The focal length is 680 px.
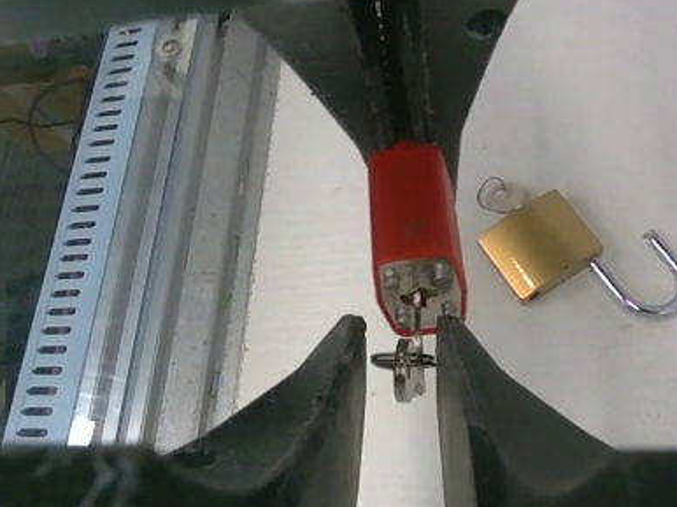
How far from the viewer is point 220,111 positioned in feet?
1.407

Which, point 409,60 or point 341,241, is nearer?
point 409,60

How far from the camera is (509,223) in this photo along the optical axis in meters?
0.329

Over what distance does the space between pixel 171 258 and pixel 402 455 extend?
17.2 cm

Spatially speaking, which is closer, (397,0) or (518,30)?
(397,0)

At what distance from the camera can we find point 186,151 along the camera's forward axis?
42.2cm

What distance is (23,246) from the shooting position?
0.429 m

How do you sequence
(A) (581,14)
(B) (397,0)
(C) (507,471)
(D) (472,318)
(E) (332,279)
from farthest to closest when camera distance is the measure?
(A) (581,14) > (E) (332,279) > (D) (472,318) > (B) (397,0) > (C) (507,471)

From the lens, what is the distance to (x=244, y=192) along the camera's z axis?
0.400m

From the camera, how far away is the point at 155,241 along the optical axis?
1.318 feet

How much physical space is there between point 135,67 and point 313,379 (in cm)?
40.3

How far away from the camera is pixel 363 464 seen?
1.044 ft

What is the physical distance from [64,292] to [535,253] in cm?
26.4

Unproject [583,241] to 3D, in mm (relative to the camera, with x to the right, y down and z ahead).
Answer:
(117, -6, 317)

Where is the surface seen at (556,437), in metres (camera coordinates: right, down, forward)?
(0.026, 0.022, 0.079)

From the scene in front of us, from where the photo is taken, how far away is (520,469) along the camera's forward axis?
0.069 metres

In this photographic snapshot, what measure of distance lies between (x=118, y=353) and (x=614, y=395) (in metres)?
0.256

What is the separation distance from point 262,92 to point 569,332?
0.235 m

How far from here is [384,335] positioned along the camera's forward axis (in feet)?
1.117

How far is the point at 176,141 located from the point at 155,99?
38mm

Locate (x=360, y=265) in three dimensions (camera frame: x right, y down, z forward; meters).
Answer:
(0.012, 0.006, 0.358)

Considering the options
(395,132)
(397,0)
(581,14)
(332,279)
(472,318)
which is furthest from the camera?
(581,14)

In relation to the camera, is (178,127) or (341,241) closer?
(341,241)
